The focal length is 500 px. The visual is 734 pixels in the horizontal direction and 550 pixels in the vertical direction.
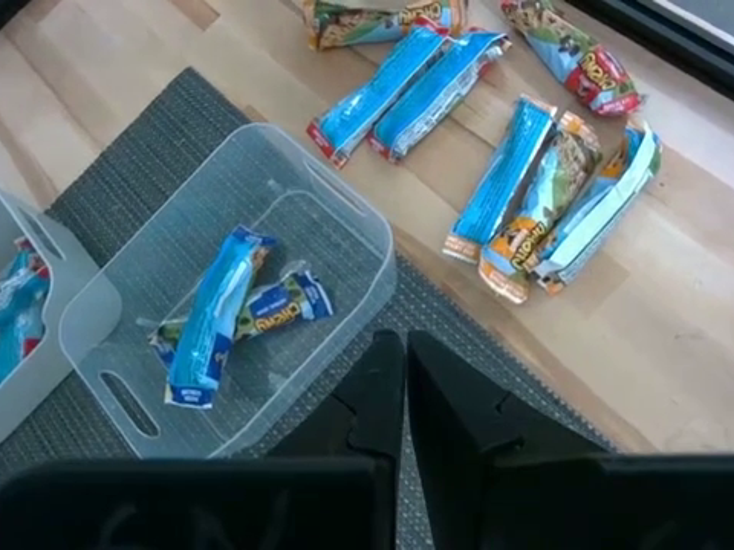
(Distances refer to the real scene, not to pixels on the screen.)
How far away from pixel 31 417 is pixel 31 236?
15.8 cm

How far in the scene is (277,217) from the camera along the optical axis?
0.390 metres

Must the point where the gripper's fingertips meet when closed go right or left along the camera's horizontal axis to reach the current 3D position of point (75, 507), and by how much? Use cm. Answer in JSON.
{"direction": "left", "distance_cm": 3.0}

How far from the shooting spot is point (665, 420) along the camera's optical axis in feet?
0.987

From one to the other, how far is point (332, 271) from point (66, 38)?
0.385 metres

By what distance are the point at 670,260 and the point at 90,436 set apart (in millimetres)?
434

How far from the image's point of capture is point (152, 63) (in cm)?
46.3

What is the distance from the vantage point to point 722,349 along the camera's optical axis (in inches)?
11.96

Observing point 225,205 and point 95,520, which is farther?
point 225,205

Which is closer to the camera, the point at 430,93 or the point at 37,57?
the point at 430,93

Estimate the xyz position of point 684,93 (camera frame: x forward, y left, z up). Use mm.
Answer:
(348, -224, 128)

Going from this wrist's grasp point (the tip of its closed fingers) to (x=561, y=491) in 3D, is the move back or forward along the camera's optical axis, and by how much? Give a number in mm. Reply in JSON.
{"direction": "back", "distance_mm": 66}

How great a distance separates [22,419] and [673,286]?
1.598ft

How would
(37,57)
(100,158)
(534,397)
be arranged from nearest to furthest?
1. (534,397)
2. (100,158)
3. (37,57)

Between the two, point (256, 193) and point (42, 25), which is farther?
point (42, 25)

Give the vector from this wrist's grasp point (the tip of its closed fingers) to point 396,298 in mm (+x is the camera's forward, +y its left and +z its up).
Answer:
(246, -11, 1)

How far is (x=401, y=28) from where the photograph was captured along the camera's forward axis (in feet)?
1.287

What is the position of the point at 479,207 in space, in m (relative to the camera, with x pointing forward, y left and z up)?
(0.335, -0.075, 0.046)

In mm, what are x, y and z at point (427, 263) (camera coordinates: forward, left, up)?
(358, -43, 8)

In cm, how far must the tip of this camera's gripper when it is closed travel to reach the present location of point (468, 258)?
23.7

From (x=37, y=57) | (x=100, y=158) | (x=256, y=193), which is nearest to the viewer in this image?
(x=256, y=193)

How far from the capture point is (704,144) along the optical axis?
0.337 m

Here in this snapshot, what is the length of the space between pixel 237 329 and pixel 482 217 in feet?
0.602

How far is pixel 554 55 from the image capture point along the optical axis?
0.359 metres

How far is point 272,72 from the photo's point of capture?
0.430 m

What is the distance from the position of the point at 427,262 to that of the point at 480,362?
0.080 metres

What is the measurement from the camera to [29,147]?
0.469 metres
